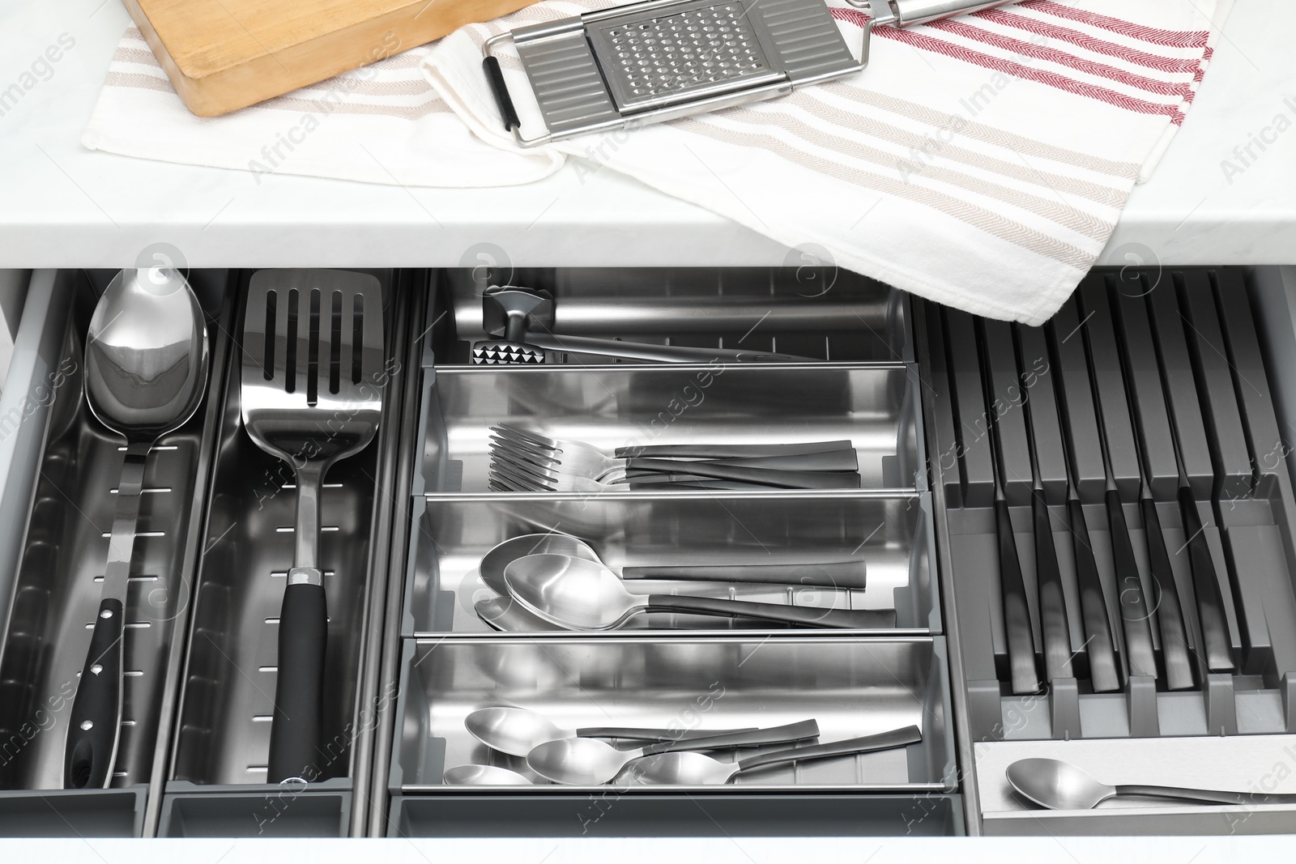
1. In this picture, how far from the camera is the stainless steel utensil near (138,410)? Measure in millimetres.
approximately 1041 mm
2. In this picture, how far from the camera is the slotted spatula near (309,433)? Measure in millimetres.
approximately 1041 mm
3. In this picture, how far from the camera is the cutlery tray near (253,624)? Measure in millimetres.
approximately 1017 mm
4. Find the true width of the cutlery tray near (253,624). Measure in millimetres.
approximately 92 mm
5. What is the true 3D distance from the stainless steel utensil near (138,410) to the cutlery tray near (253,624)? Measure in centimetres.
approximately 13.9 cm
